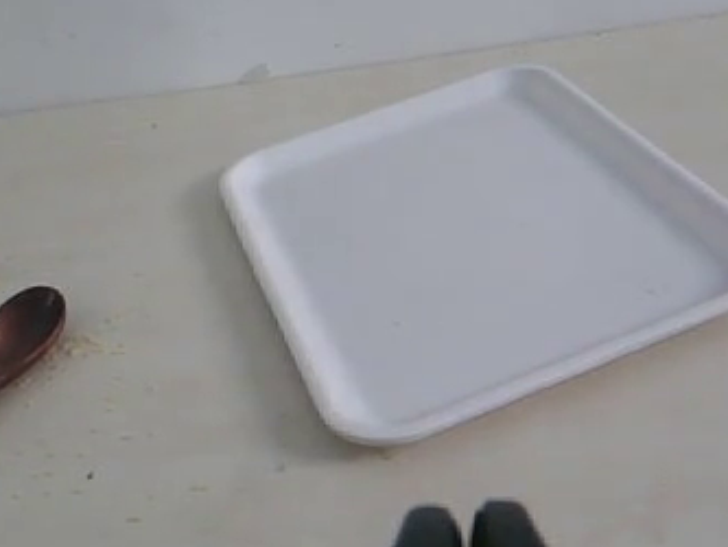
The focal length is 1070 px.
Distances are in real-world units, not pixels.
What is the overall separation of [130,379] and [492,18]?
32.6 centimetres

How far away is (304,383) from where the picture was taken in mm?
436

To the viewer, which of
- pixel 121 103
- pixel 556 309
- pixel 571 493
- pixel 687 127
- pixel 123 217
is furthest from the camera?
pixel 121 103

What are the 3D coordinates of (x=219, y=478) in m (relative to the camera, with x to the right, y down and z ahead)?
(-0.053, 0.075, 0.402)

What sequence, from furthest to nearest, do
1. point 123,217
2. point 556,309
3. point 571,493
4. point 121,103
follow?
point 121,103 → point 123,217 → point 556,309 → point 571,493

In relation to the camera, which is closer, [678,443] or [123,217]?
[678,443]

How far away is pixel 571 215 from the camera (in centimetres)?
49.1

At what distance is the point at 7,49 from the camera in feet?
2.36

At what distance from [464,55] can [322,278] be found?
23.7cm

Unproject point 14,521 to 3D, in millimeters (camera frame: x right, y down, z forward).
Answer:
(-127, 91, 410)

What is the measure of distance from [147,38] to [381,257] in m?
0.28

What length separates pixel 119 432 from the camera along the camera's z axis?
1.438 ft

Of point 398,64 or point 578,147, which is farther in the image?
point 398,64

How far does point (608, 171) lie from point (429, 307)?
0.410ft

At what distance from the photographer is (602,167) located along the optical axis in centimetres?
51.9

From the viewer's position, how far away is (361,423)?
403mm

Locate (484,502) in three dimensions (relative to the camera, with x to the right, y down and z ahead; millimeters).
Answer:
(41, 77, 360)

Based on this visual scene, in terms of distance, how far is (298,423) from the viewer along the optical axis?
417 millimetres

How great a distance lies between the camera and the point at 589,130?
1.792 ft

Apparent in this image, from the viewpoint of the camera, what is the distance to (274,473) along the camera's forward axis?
15.65 inches

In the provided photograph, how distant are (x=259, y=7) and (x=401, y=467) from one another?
0.38m

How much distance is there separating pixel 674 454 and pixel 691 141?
0.708ft

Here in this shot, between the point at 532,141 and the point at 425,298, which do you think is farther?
the point at 532,141
